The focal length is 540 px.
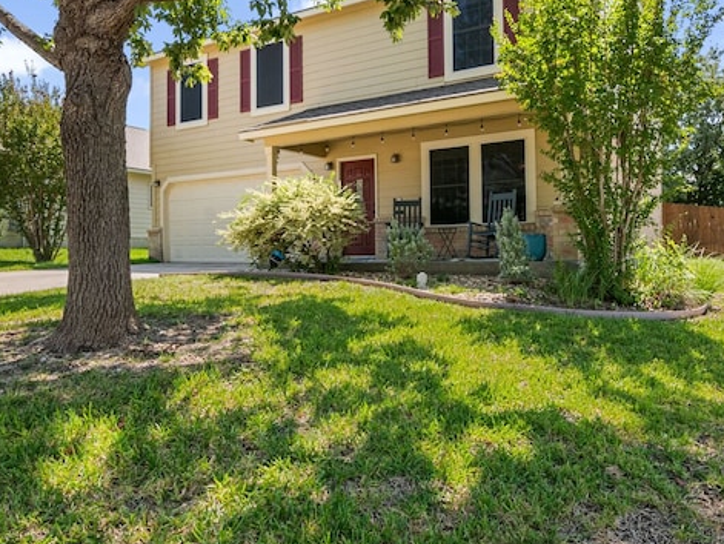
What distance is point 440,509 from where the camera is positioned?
1951 millimetres

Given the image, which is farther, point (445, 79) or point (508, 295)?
point (445, 79)

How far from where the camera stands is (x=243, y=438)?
2463mm

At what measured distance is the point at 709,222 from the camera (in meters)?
12.2

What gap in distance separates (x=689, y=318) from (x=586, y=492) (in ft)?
12.5

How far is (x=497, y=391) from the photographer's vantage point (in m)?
2.94

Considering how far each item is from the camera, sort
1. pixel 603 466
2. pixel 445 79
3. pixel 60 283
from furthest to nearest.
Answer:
pixel 445 79 > pixel 60 283 > pixel 603 466

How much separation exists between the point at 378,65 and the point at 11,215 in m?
9.40

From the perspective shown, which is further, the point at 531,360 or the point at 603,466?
the point at 531,360

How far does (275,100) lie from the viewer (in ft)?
39.7

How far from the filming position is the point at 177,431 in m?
2.53

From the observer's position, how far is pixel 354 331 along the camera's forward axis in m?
4.27

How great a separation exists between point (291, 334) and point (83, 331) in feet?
4.56

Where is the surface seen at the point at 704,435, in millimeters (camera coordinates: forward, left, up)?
(2517, -1650, -786)

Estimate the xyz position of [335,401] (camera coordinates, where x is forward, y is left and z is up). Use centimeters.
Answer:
(282, 13, -66)

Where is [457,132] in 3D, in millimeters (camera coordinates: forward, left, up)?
(9511, -1741, 2537)

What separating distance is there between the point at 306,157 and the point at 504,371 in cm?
939

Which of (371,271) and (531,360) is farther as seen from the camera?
(371,271)

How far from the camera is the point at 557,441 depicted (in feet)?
7.88

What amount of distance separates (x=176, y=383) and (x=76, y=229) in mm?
1508

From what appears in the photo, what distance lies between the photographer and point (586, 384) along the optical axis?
122 inches

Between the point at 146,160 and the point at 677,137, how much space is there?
17782mm

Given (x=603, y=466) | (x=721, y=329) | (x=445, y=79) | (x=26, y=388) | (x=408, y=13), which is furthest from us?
(x=445, y=79)
